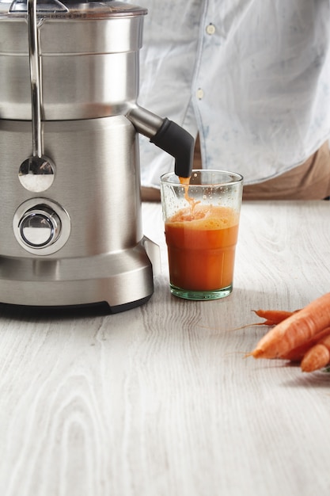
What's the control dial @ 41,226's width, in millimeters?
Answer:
Looks like 56 millimeters.
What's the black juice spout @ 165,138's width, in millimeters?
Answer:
Looks like 29 millimeters.
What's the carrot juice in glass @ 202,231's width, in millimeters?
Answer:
Looks like 73 millimeters.
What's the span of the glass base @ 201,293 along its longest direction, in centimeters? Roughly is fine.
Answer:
close to 6 centimeters
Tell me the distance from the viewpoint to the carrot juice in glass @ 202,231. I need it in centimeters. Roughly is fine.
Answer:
118 centimeters, roughly.
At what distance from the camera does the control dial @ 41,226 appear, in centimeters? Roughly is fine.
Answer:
About 112 centimeters.
